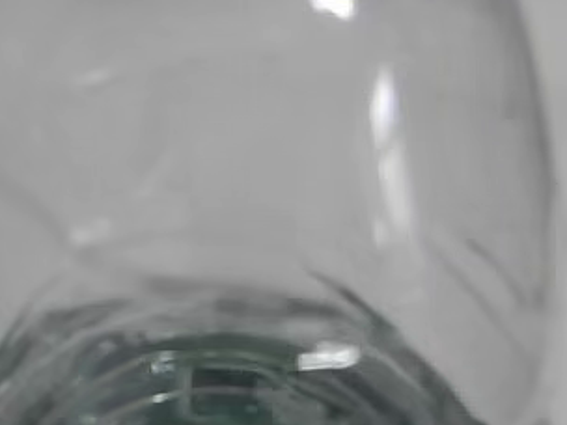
point <150, 273> distance to camera = 0.281 m.
the bottle seen at <235, 289> camera depth = 0.278 m.
point <153, 58> depth value = 0.401 m.
point-to-point distance the bottle seen at <235, 289>–point <310, 36> = 0.189 m.
line length point <414, 191> to point <150, 273> = 0.109 m.
estimated depth of point <27, 79> = 0.382 m.
camera-to-point <310, 36> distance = 0.433 m.
